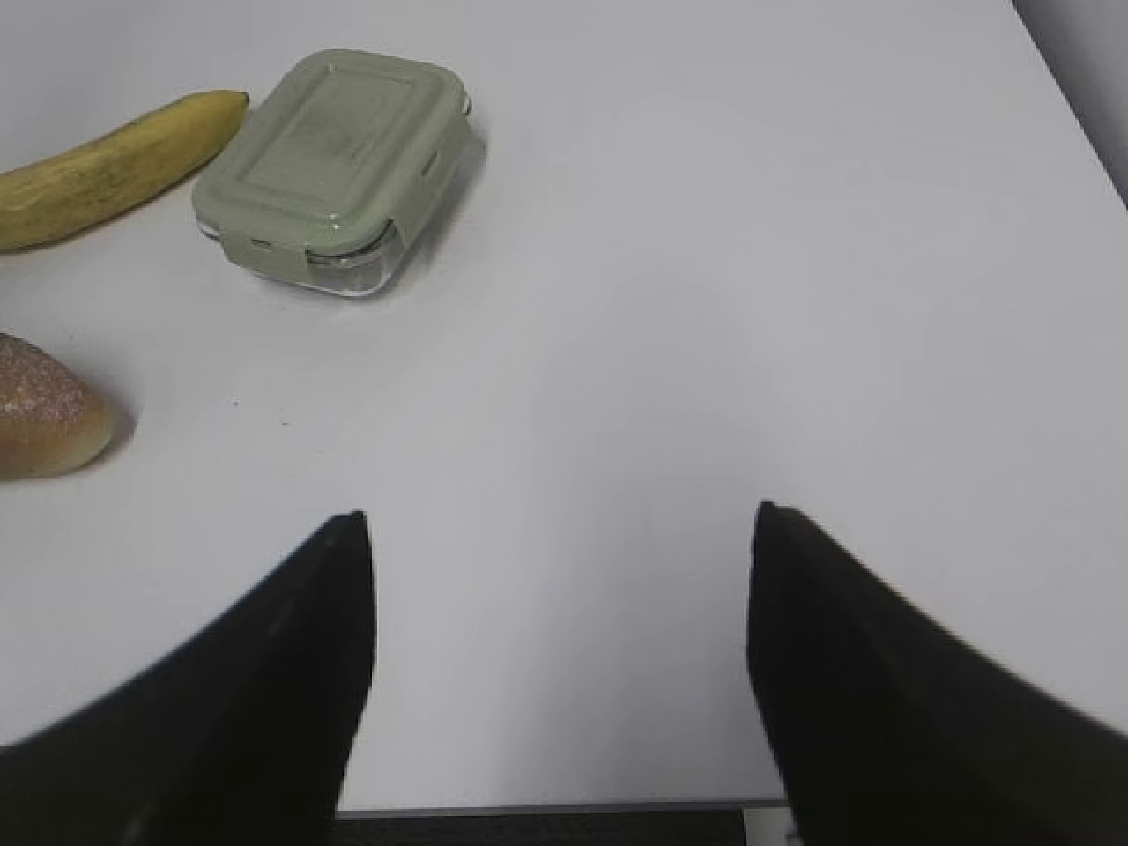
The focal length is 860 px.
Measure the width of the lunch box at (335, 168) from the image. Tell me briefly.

Roughly 0.110 m.

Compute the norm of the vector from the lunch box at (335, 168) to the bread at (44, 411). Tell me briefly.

Just about 0.166 m.

